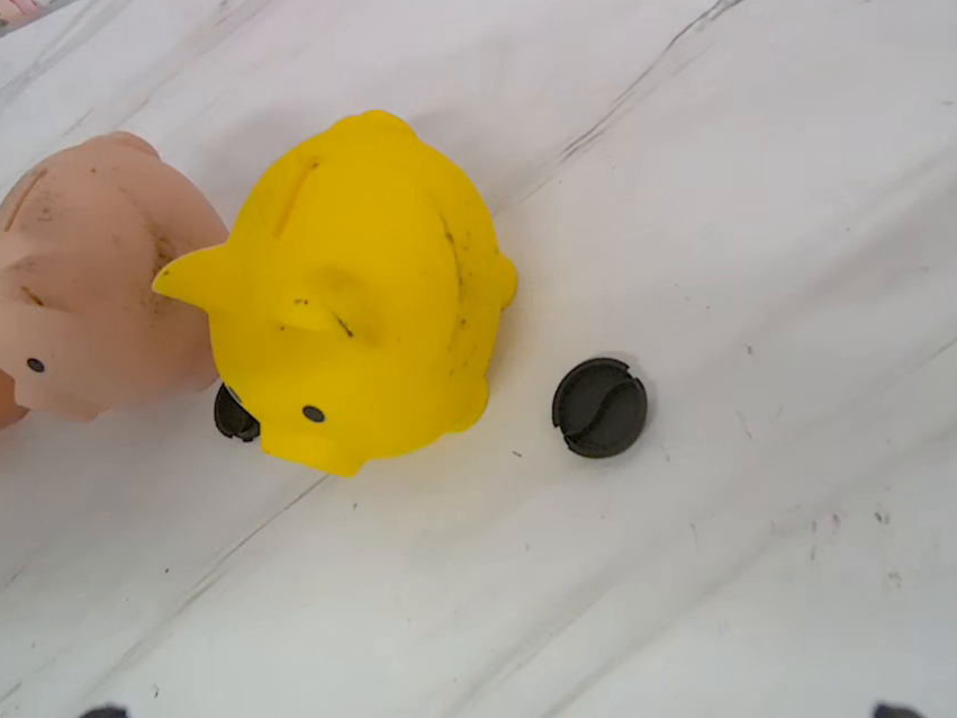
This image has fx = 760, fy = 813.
From the camera, how far is the pink pig at (101, 346)?
About 31.0 cm.
To grasp the yellow piggy bank at (355, 289), what opening width is needed?
About 10.1 cm.
If you stretched a string from the yellow piggy bank at (355, 289) straight to the pink pig at (101, 346), how long would it be?
About 14.9 cm.
